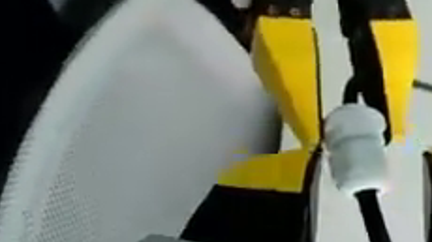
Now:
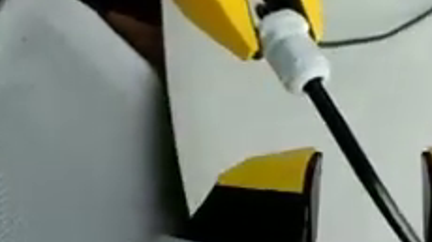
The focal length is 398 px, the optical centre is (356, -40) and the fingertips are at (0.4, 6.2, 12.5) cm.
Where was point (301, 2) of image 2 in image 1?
[385, 92]
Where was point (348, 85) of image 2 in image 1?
out of view
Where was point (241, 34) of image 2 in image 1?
[303, 122]
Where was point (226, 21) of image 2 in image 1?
[291, 106]
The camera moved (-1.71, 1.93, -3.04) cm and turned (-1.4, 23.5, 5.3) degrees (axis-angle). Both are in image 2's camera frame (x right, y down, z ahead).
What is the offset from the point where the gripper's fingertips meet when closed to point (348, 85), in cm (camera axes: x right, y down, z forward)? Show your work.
In image 1: out of view, so can't triangulate
Depth ≈ 38.4 cm
Right of the camera ≈ -0.8 cm
Down from the camera ≈ 12.5 cm
Offset = (right, down, depth) - fingertips = (-0.8, 12.5, 38.4) - (0.4, 6.2, 12.5) = (-1.2, 6.3, 25.9) cm
Would the fingertips close on that exact spot? no
